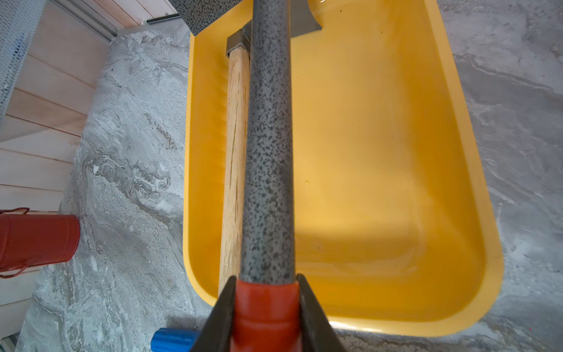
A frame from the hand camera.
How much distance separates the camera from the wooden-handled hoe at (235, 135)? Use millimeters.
221 mm.
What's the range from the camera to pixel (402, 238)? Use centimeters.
Roughly 20.4 cm from the viewpoint.
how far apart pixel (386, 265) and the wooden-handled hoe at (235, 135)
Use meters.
0.196 m
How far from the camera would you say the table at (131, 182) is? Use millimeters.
358 mm from the camera.
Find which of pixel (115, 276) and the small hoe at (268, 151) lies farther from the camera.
It's pixel (115, 276).
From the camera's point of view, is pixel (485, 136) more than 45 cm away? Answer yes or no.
No.
